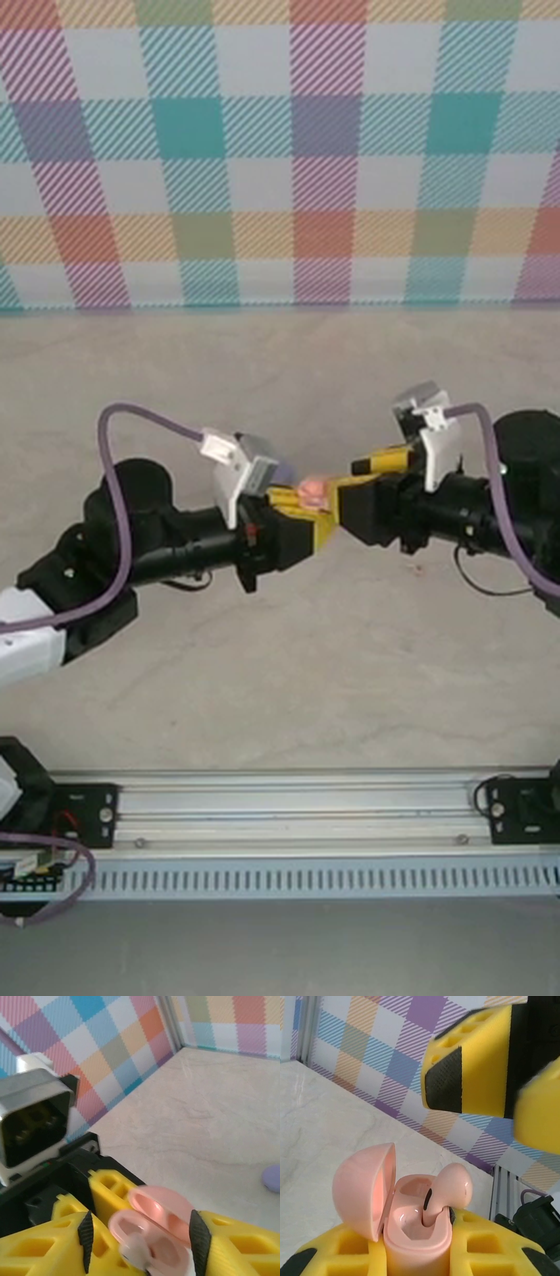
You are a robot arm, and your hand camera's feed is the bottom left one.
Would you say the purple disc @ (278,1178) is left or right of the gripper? Should be right.
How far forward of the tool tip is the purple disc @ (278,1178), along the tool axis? Around 24.6 cm to go.
